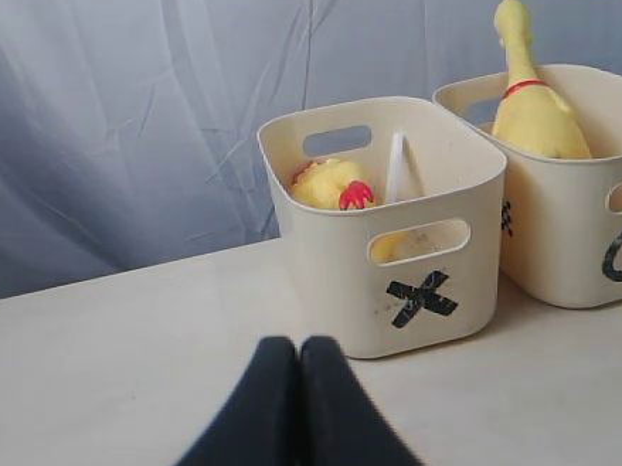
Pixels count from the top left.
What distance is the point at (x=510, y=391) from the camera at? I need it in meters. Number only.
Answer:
0.529
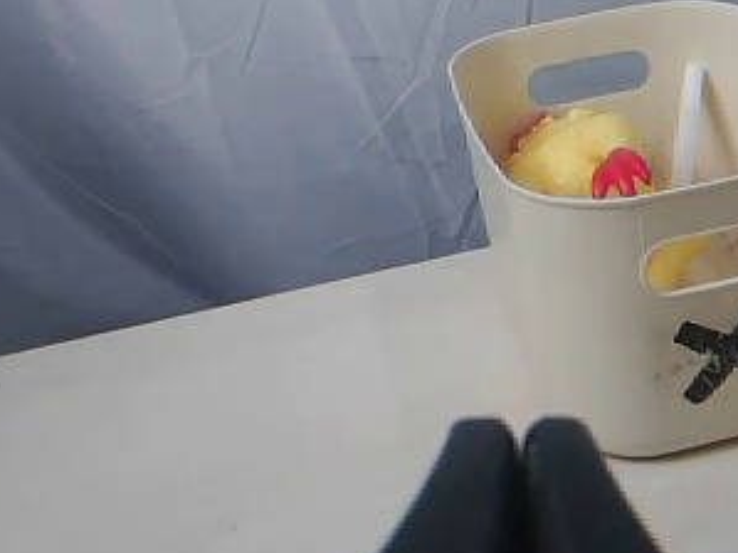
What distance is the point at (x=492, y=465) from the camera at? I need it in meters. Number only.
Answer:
0.105
